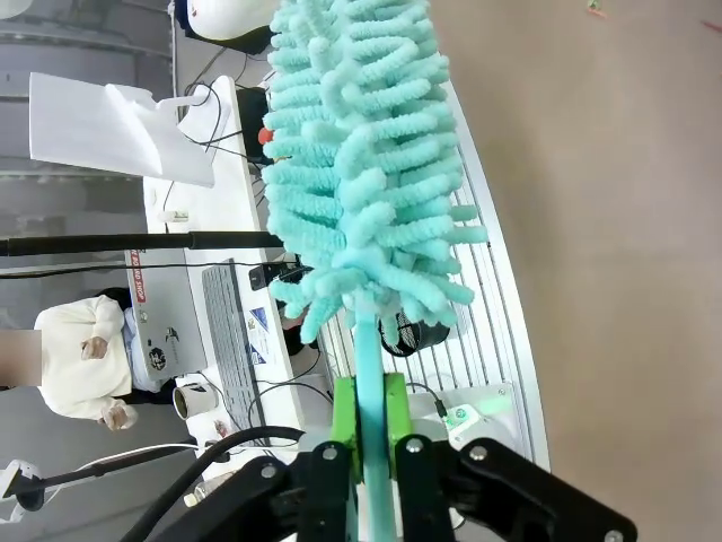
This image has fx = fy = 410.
Input: Camera distance of the spot at column 510, row 190? Answer in m. Just the number.
Output: 0.454
Input: Where along the depth axis is the spot at column 345, row 350, counting from the camera? Answer in m. Just the number.
Output: 0.824
Input: I'm trying to figure out if the spot at column 634, row 290 or the spot at column 291, row 414 is closer to the camera. Which?
Output: spot at column 634, row 290
Input: How far is the spot at column 182, row 410 from where the picture was taken? Answer in m. Just the number.
Output: 0.954
